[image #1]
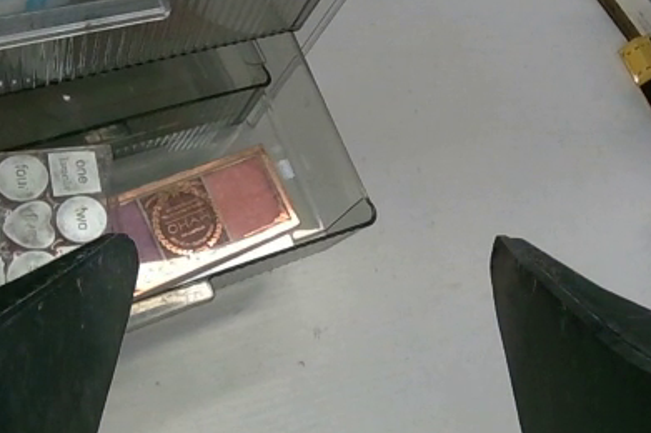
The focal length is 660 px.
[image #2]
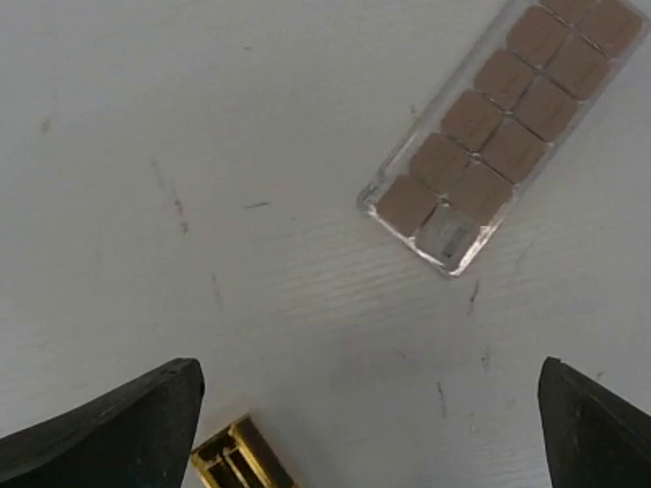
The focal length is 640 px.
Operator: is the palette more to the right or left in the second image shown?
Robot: right
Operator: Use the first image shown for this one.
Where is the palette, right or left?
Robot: left
